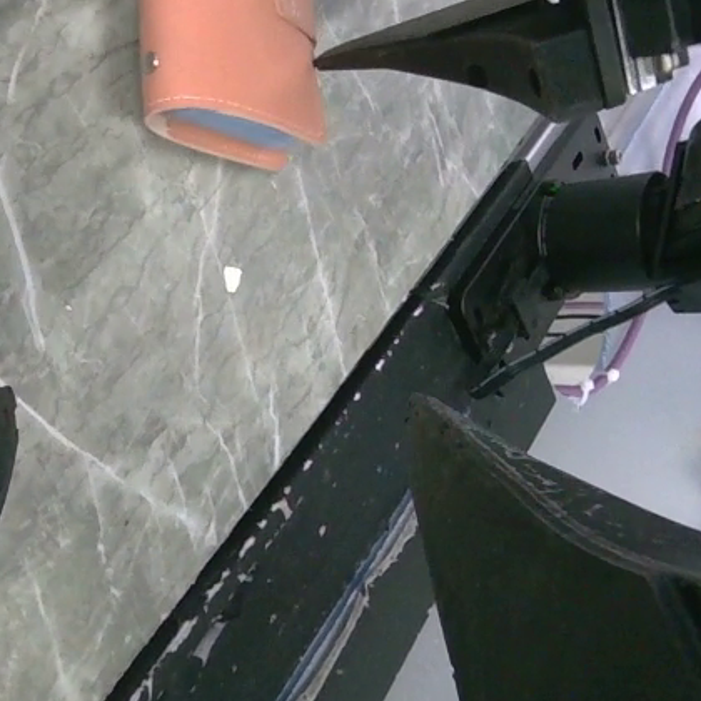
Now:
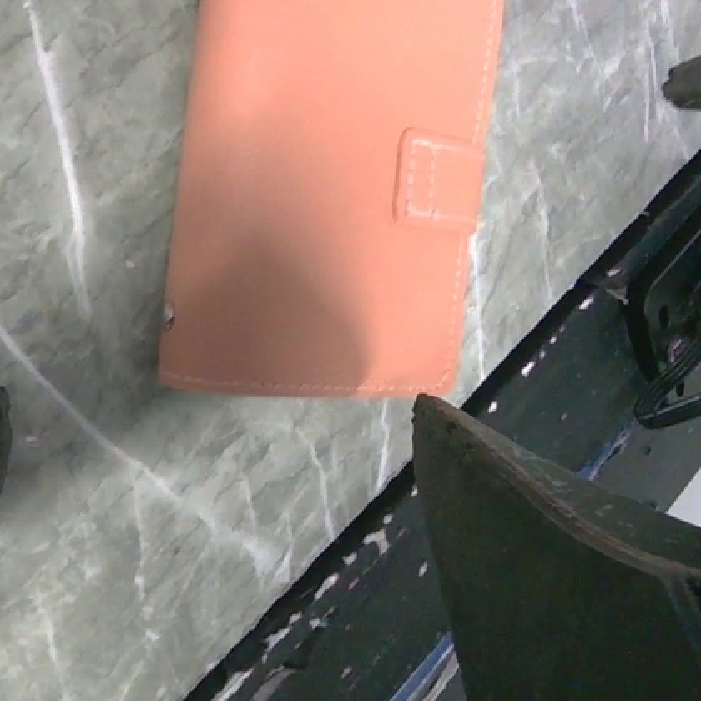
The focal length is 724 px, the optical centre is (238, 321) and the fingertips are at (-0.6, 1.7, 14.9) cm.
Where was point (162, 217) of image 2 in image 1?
[88, 272]
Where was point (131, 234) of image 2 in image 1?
[67, 286]
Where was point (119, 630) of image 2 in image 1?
[90, 588]
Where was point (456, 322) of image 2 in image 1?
[317, 331]
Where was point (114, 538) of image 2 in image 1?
[78, 514]
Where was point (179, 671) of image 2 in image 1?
[140, 621]
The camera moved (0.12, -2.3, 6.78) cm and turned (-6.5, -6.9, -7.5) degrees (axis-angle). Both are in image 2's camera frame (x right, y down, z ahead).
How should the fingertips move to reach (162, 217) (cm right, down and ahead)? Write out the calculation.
In image 1: (88, 272)
Lens distortion: small
With the camera's turn undone = (88, 272) rotated by (6.5, 6.9, 7.5) degrees = (188, 177)
Disparity in y = 177 − 217 = -40 px
Pixels from centre = 177 − 321 = -144 px
Depth = (focal length × move down − pixels from centre × move ahead) ÷ disparity = (724 × (-2.3) − (-144) × 6.78) ÷ (-40) = (-1665.2 − (-976.32)) ÷ (-40) = -688.88 ÷ (-40) = 17.2 cm
Right of the camera = (x − centre x) × depth ÷ focal length = (162 − 238) × 17.2 ÷ 724 = -1.8 cm
Down from the camera = (y − centre y) × depth ÷ focal length = (217 − 321) × 17.2 ÷ 724 = -2.5 cm
Offset = (right, down, depth) − fingertips = (-1.8, -2.5, 17.2) − (-0.6, 1.7, 14.9) = (-1.2, -4.2, 2.3) cm
Between the fingers? no
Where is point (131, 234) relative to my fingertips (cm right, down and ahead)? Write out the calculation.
In image 1: (67, 286)
Lens distortion: small
With the camera's turn undone = (67, 286) rotated by (6.5, 6.9, 7.5) degrees = (166, 188)
Disparity in y = 188 − 234 = -46 px
Pixels from centre = 188 − 321 = -133 px
Depth = (focal length × move down − pixels from centre × move ahead) ÷ disparity = (724 × (-2.3) − (-133) × 6.78) ÷ (-46) = (-1665.2 − (-901.74)) ÷ (-46) = -763.46 ÷ (-46) = 16.6 cm
Right of the camera = (x − centre x) × depth ÷ focal length = (131 − 238) × 16.6 ÷ 724 = -2.5 cm
Down from the camera = (y − centre y) × depth ÷ focal length = (234 − 321) × 16.6 ÷ 724 = -2.0 cm
Offset = (right, down, depth) − fingertips = (-2.5, -2.0, 16.6) − (-0.6, 1.7, 14.9) = (-1.9, -3.7, 1.7) cm
Between the fingers? no
